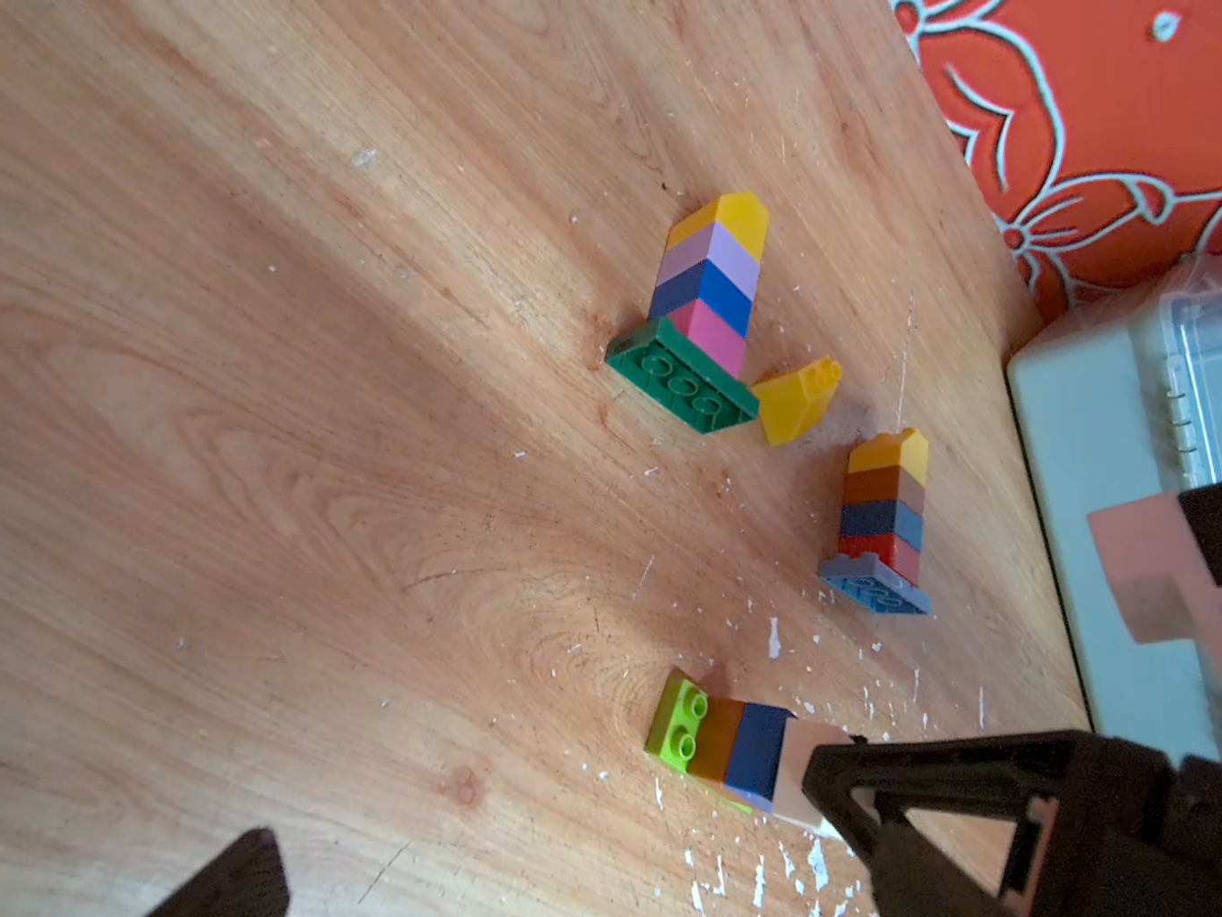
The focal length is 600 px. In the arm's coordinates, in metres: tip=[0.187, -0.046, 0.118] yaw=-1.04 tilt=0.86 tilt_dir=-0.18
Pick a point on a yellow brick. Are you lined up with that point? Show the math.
Yellow brick: at (739, 213)
Going straight down, the gripper lands at: (359, 739)
Error right in the image ≈ 0.146 m
Error up in the image ≈ 0.198 m
Image right, in the arm's axes = (cos(yaw), sin(yaw)) = (cos(-1.04), sin(-1.04)) = (0.506, -0.862)
Image up, in the arm's axes = (-sin(yaw), cos(yaw)) = (0.862, 0.506)
Move = error right × image right + error up × image up = 0.146 × (0.506, -0.862) + 0.198 × (0.862, 0.506) = (0.245, -0.026) m
Target = tip + move = (0.187, -0.046) + (0.245, -0.026) = (0.432, -0.072) m
Distance to move = √(0.245² + (-0.026)²) = 0.246 m
Lined up (within 0.02 m)? 0.246 ≥ 0.02, so no
